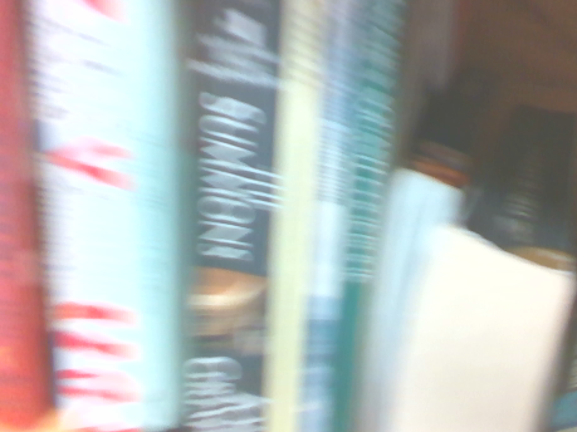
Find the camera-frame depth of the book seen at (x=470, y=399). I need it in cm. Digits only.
19.8
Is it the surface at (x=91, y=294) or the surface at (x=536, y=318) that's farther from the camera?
surface at (x=91, y=294)
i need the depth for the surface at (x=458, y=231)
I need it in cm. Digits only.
19.5
